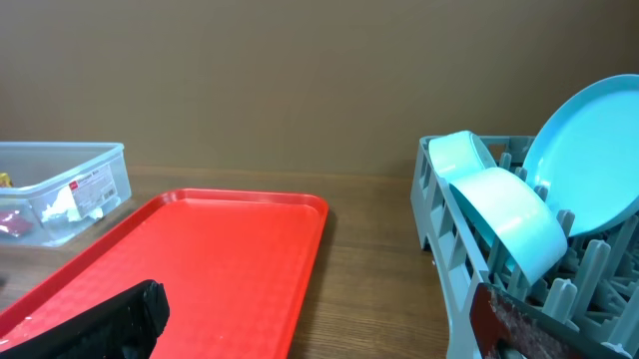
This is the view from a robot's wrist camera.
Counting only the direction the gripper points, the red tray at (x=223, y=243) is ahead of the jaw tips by 291 mm.
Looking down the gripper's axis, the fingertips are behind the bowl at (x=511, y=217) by 157 mm.
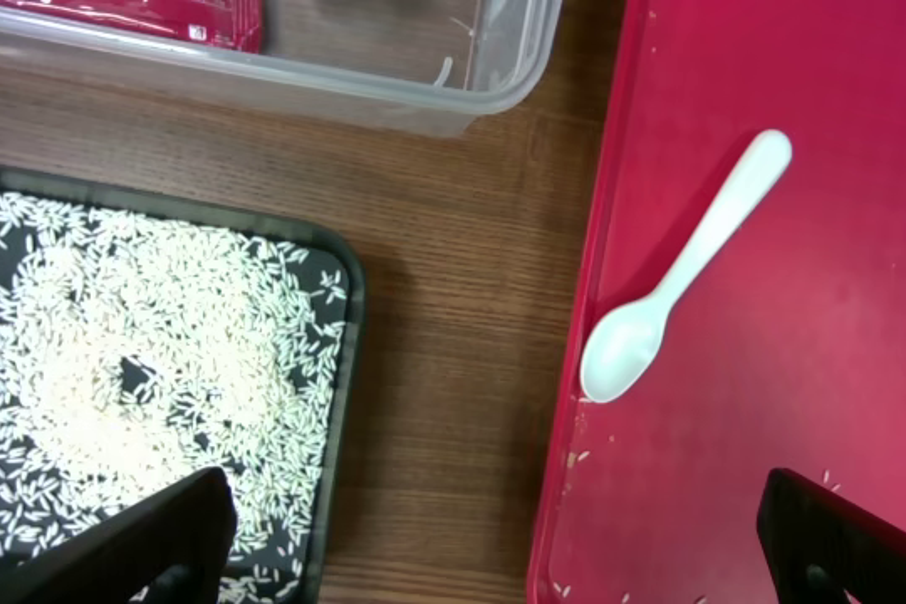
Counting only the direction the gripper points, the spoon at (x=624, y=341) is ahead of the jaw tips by 155 mm.
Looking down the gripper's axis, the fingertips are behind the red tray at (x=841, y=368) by 177 mm.
